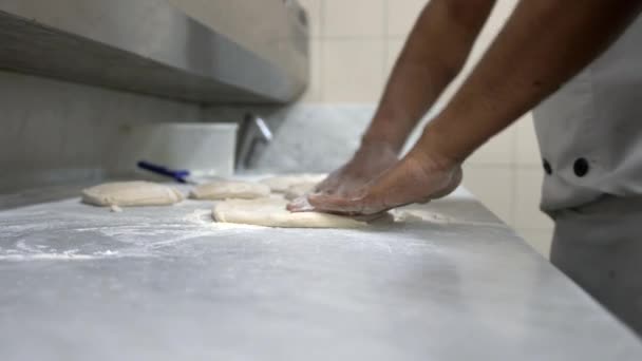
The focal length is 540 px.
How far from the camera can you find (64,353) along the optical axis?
323mm

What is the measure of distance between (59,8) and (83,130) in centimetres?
88

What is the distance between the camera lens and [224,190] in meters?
1.09

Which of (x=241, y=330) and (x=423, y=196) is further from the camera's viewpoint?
(x=423, y=196)

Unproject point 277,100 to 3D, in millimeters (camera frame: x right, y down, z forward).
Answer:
(-154, -280, 1912)

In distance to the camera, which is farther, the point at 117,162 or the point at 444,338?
the point at 117,162

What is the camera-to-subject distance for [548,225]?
196cm

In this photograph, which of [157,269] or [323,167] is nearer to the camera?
[157,269]

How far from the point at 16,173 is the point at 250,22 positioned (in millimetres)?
598

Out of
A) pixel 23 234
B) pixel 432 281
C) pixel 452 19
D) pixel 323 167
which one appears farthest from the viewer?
pixel 323 167

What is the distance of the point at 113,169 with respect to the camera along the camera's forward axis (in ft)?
5.20

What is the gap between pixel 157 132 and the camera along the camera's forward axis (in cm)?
160

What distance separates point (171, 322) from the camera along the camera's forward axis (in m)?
0.37

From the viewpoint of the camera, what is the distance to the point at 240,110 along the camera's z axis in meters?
2.09

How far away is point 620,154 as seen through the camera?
30.4 inches

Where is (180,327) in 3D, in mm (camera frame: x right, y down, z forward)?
(-94, 98, 364)

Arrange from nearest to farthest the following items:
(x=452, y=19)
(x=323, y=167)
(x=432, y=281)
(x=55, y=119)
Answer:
(x=432, y=281) < (x=452, y=19) < (x=55, y=119) < (x=323, y=167)

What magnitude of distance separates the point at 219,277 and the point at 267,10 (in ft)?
3.04

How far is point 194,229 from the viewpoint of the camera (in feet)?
2.41

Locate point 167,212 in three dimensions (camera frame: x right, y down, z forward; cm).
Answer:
(-25, 5, 90)

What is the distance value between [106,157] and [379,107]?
87 cm

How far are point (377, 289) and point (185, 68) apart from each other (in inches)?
26.4

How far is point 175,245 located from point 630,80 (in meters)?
0.65
